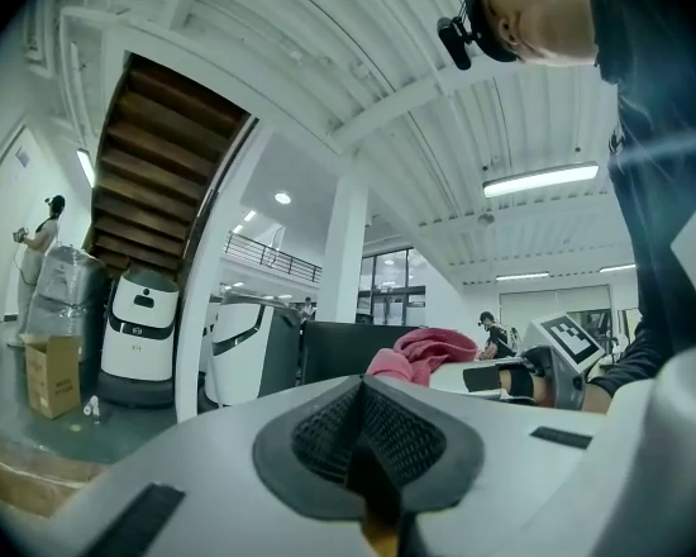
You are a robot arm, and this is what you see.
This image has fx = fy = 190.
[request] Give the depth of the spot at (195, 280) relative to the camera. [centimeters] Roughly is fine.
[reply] Close to 94 cm.
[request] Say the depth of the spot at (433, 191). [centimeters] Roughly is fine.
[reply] It's 218 cm away.
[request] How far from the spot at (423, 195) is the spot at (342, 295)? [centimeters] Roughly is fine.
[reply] approx 182 cm
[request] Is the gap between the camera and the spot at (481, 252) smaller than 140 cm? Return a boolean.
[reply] false
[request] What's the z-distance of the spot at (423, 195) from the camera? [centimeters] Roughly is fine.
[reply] Maybe 230 cm.
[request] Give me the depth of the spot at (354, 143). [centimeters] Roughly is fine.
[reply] 172 cm.
